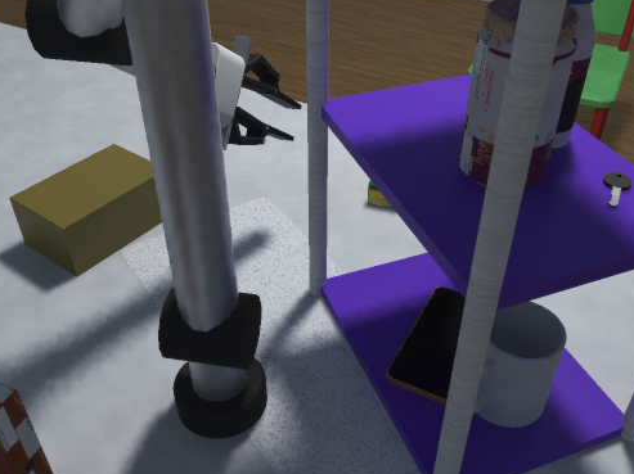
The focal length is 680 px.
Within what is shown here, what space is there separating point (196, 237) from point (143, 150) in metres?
0.578

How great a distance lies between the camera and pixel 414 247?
2.818 feet

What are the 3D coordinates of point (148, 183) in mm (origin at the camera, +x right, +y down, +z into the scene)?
(-210, -67, 851)

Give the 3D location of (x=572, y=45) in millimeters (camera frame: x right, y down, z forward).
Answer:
(177, -132, 464)

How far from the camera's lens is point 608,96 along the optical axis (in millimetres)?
1932

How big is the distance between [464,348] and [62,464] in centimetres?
39.3

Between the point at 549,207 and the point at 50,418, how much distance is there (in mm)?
497

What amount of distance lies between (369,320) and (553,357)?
21.8cm

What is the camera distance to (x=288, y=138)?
0.806 m

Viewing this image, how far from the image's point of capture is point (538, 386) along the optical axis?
59.5cm

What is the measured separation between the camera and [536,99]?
0.332 metres

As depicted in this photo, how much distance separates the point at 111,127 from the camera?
1097mm

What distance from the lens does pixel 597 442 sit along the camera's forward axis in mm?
627

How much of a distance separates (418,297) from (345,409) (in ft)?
0.554

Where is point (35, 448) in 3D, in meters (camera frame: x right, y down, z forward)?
(-0.188, 0.142, 0.458)

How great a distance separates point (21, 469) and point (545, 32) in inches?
16.23

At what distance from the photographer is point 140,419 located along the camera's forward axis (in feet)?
2.155

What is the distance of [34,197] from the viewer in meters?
0.818
